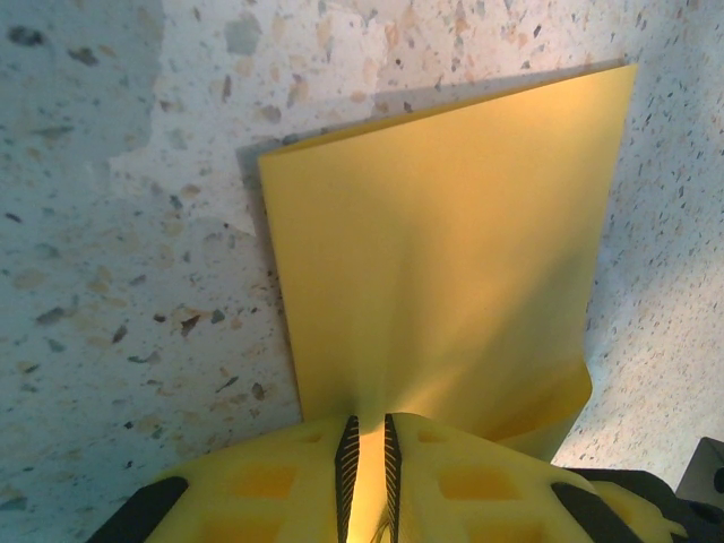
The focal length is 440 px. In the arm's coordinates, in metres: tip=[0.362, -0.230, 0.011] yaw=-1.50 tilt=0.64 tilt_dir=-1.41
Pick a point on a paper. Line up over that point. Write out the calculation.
Paper: pixel (441, 249)
Going straight down, the gripper lands at: (362, 427)
Gap right in the image ≈ 0.019 m
Gap up in the image ≈ 0.037 m
Image right, in the arm's axes = (cos(yaw), sin(yaw)) = (cos(-1.50), sin(-1.50)) = (0.071, -0.997)
Image up, in the arm's axes = (-sin(yaw), cos(yaw)) = (0.997, 0.071)
Move = gap right * image right + gap up * image up = 0.019 * (0.071, -0.997) + 0.037 * (0.997, 0.071) = (0.038, -0.016) m
New position = tip + move = (0.362, -0.230) + (0.038, -0.016) = (0.400, -0.246) m
Distance to move = sqrt(0.038^2 + (-0.016)^2) = 0.041 m
Lined up before moving (within 0.02 m)? 0.041 >= 0.02, so no
